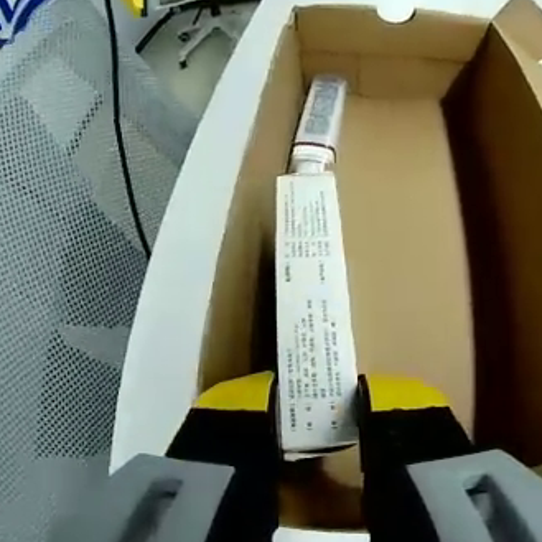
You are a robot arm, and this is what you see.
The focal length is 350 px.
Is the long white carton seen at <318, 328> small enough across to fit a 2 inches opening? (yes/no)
Yes.
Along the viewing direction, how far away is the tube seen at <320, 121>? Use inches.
9.2
